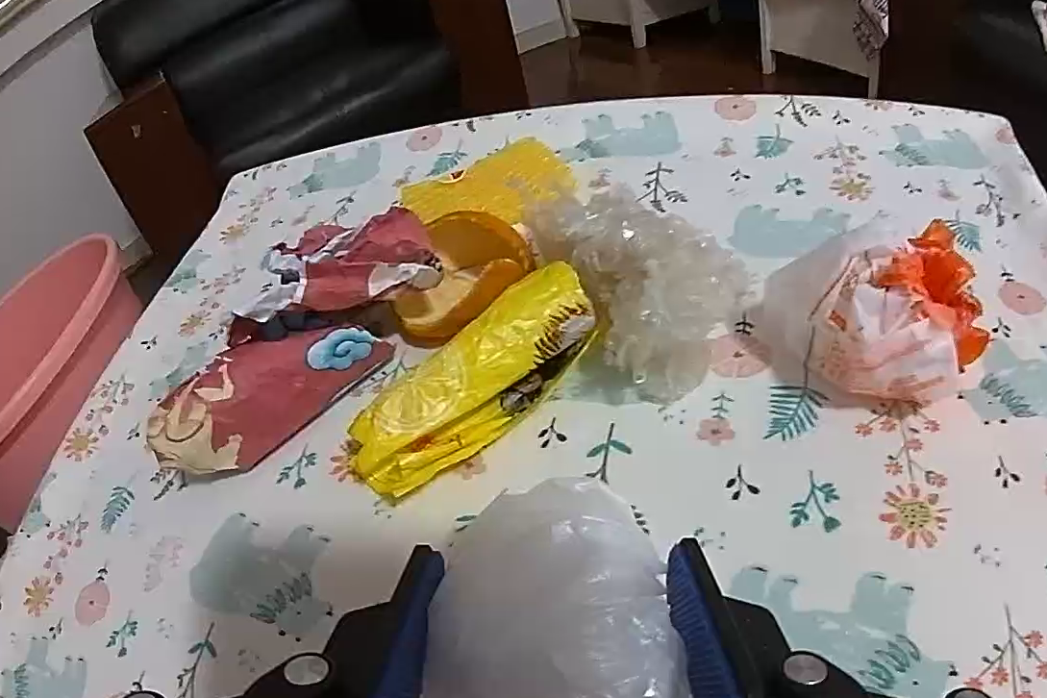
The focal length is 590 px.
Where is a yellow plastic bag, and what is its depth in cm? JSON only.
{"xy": [471, 378], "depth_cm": 18.1}
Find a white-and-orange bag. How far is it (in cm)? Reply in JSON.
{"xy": [889, 330], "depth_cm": 14.6}
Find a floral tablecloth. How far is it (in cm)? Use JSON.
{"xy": [1034, 541], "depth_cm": 12.6}
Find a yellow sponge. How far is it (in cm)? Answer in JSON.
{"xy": [495, 181], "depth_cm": 27.3}
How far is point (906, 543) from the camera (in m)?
0.139
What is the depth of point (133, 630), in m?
0.164
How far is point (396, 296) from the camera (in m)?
0.207
